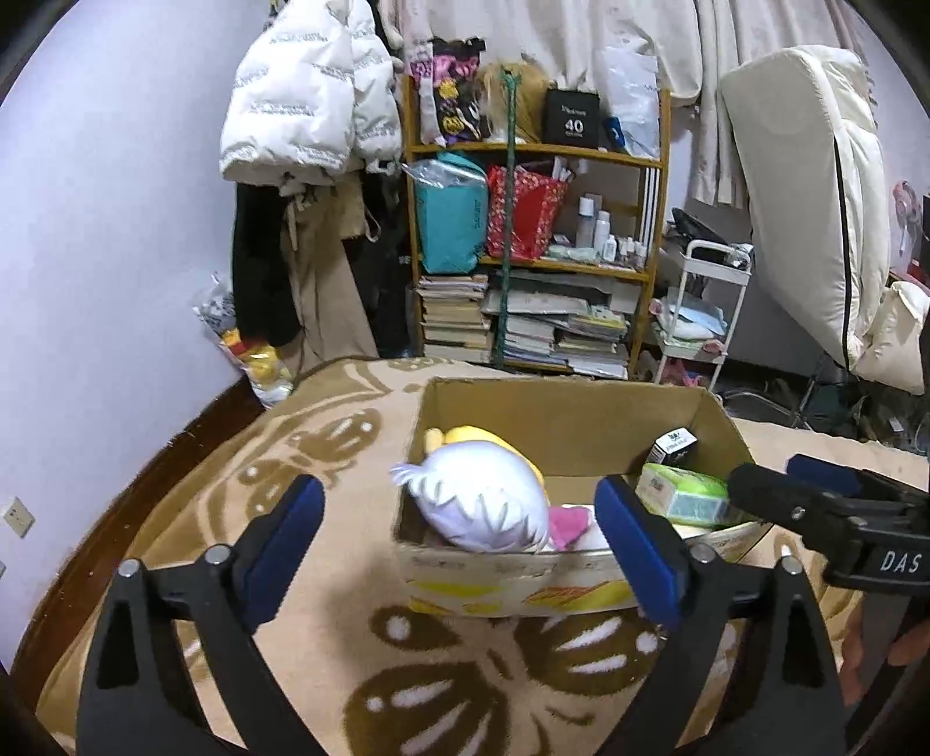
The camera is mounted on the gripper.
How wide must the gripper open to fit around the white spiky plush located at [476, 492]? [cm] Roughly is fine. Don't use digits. six centimetres
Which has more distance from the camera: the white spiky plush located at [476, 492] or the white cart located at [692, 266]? the white cart
